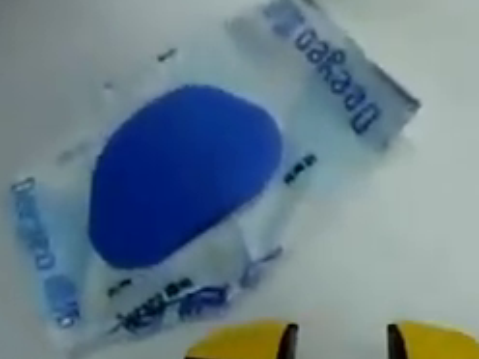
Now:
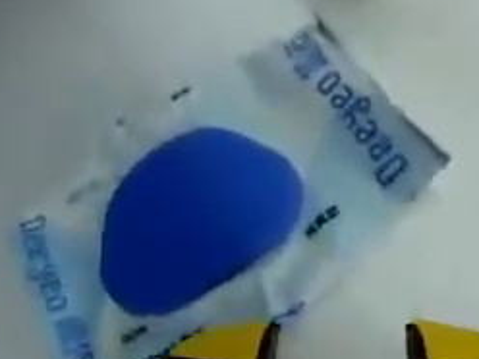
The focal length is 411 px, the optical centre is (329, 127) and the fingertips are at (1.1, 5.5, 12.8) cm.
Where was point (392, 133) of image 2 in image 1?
[366, 84]
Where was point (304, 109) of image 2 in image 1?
[283, 65]
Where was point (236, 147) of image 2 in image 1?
[218, 102]
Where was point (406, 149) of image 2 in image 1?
[379, 99]
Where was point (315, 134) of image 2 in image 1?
[294, 87]
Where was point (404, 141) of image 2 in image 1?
[377, 91]
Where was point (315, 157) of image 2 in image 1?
[293, 109]
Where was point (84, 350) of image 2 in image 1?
[71, 308]
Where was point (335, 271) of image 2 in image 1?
[312, 217]
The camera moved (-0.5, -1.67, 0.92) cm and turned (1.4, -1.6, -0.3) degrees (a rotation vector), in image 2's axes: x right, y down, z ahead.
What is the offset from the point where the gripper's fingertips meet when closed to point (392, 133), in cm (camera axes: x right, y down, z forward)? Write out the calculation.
Match in image 1: (366, 84)
Lens distortion: small
Corrected for the turn = (366, 84) rotated by (-1.4, 1.6, 0.3) degrees = (378, 94)
Parallax in y = 94 - 133 = -39 px
Pixels from centre = 94 - 127 = -33 px
Depth = (focal length * move down - pixels from centre * move ahead) / parallax = (411 * (-1.67) - (-33) * 0.92) / (-39) = (-686.37 - (-30.36)) / (-39) = -656.01 / (-39) = 16.8 cm
Right of the camera = (x - centre x) * depth / focal length = (392 - 329) * 16.8 / 411 = 2.6 cm
Down from the camera = (y - centre y) * depth / focal length = (133 - 127) * 16.8 / 411 = 0.2 cm
Offset = (right, down, depth) - fingertips = (2.6, 0.2, 16.8) - (1.1, 5.5, 12.8) = (1.5, -5.3, 4.0) cm
Between the fingers? no
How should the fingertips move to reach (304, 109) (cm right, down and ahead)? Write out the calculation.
Match in image 1: (283, 65)
Lens distortion: small
Corrected for the turn = (283, 65) rotated by (-1.4, 1.6, 0.3) degrees = (295, 75)
Parallax in y = 75 - 109 = -34 px
Pixels from centre = 75 - 127 = -52 px
Depth = (focal length * move down - pixels from centre * move ahead) / parallax = (411 * (-1.67) - (-52) * 0.92) / (-34) = (-686.37 - (-47.84)) / (-34) = -638.53 / (-34) = 18.8 cm
Right of the camera = (x - centre x) * depth / focal length = (304 - 329) * 18.8 / 411 = -1.1 cm
Down from the camera = (y - centre y) * depth / focal length = (109 - 127) * 18.8 / 411 = -0.8 cm
Offset = (right, down, depth) - fingertips = (-1.1, -0.8, 18.8) - (1.1, 5.5, 12.8) = (-2.2, -6.3, 6.0) cm
Between the fingers? no
